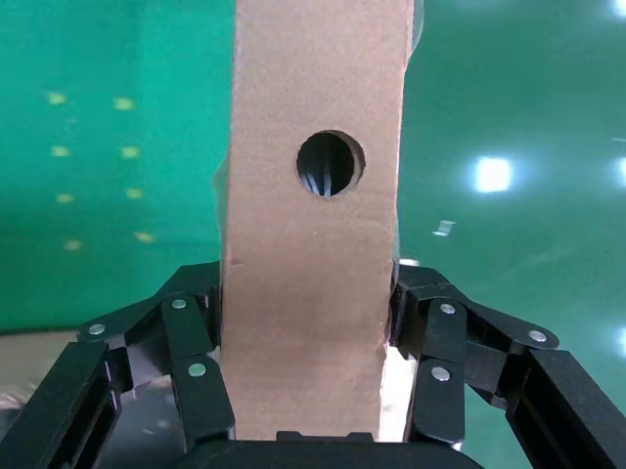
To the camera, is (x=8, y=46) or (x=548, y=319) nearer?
(x=8, y=46)

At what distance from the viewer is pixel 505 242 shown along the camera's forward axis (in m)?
0.582

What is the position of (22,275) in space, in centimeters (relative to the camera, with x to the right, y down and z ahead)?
(-31.7, 4.4, 43.8)

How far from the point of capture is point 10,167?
17.11 inches

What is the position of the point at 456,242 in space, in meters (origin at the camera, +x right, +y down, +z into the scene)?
(0.182, 0.011, 0.563)

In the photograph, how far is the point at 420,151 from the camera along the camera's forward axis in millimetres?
547

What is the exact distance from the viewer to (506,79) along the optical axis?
0.577 m

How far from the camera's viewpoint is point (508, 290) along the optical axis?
586 millimetres

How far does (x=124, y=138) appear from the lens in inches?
18.59

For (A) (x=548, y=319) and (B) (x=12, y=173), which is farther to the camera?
(A) (x=548, y=319)

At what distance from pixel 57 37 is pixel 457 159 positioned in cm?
49.5

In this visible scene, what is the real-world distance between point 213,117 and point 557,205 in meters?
0.470

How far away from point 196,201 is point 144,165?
7.2 centimetres

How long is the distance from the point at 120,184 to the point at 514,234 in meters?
0.501

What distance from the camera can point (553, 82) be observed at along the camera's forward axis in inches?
23.44

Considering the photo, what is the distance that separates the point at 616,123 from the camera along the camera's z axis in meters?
0.625
